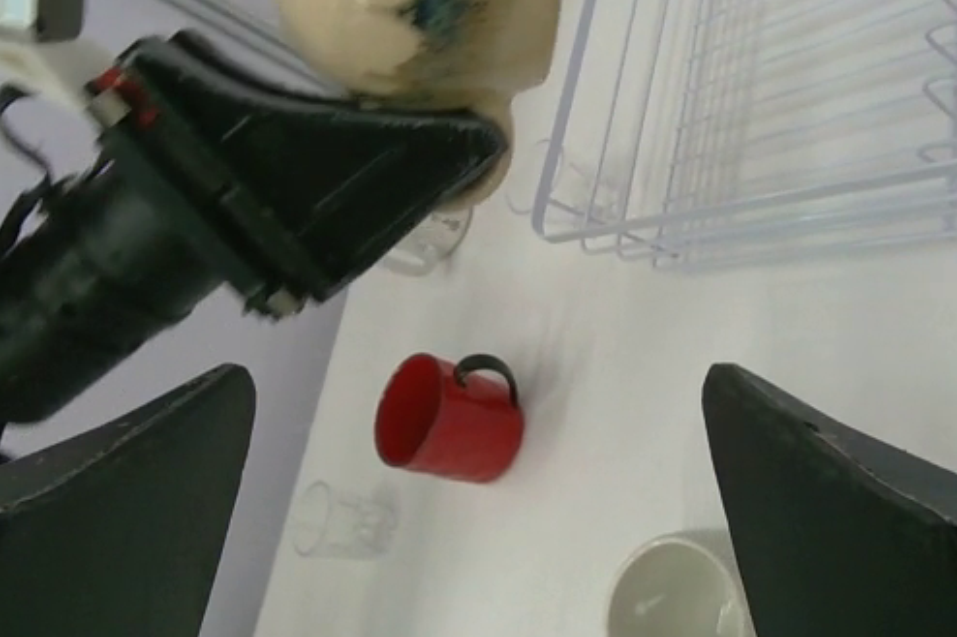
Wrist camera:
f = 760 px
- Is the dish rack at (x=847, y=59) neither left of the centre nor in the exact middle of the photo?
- yes
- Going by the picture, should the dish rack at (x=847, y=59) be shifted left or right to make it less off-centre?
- left
